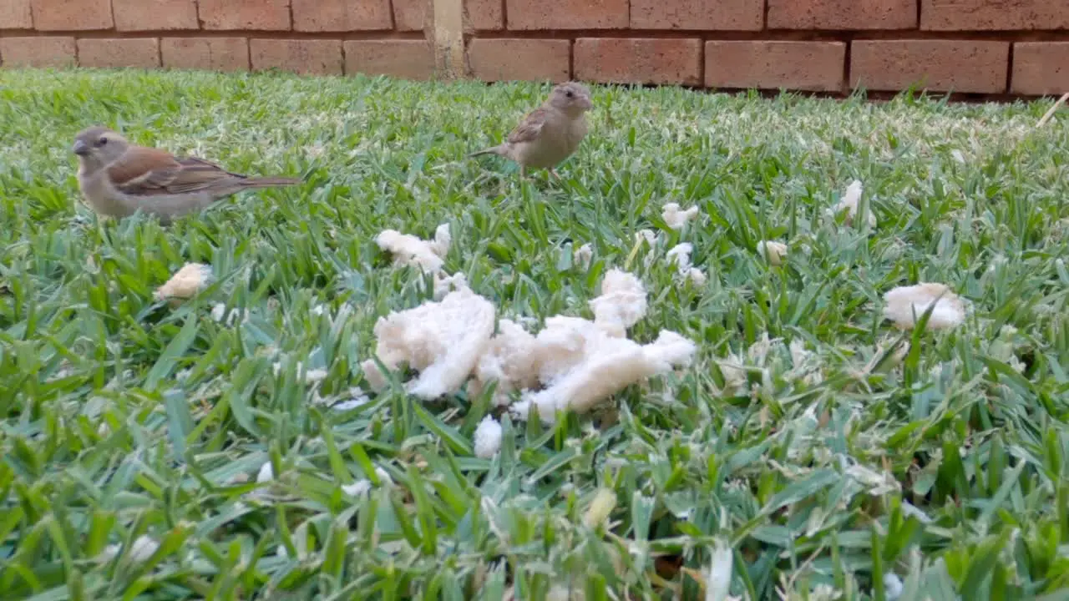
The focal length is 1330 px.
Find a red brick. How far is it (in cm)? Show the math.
Position in the image: (930, 65)
Edge pixels: (850, 63), (1008, 65)
Apparent size = √((1008 - 850)² + (65 - 63)²) = 158 px
Real size ≈ 19.1 cm
Distance = focal length · real size / apparent size = 1330 · 19.1 / 158 = 160.8 cm
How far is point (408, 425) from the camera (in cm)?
69.9
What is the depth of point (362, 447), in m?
0.675
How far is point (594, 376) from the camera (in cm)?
70.3
